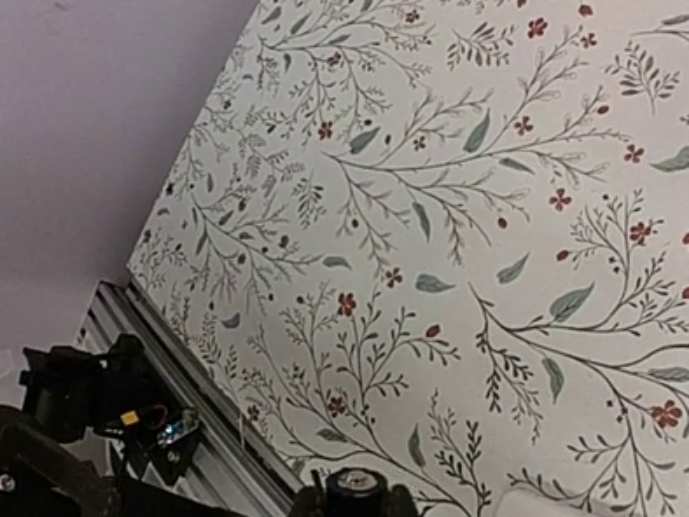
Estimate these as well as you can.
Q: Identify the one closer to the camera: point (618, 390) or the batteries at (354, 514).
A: the batteries at (354, 514)
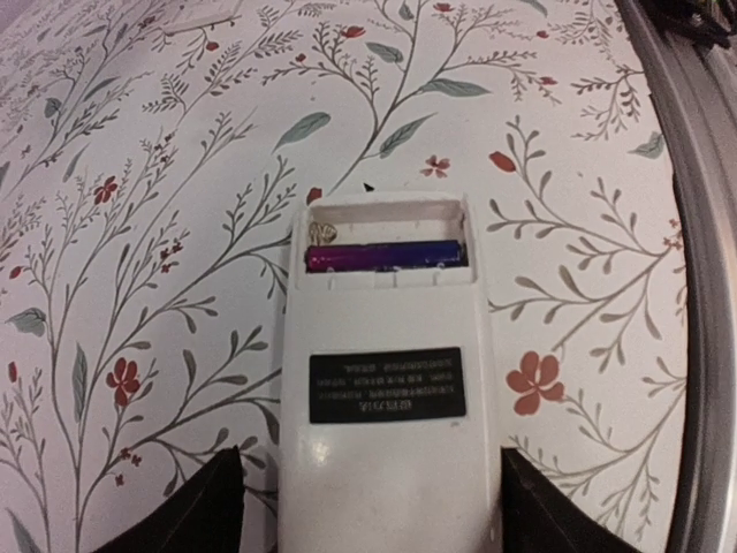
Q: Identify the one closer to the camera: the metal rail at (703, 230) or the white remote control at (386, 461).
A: the white remote control
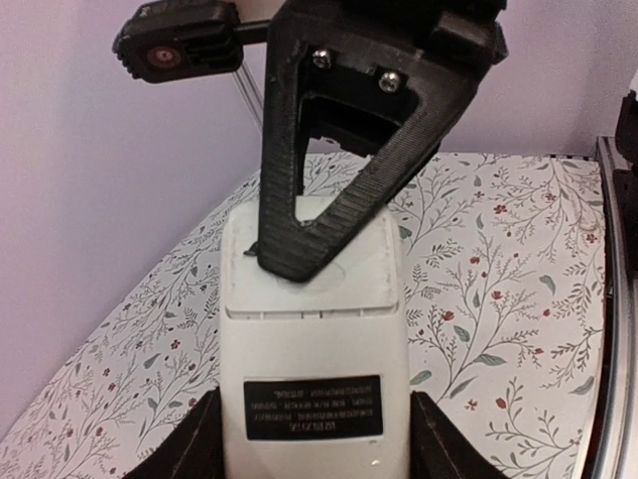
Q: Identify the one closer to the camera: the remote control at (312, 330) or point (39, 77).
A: the remote control at (312, 330)
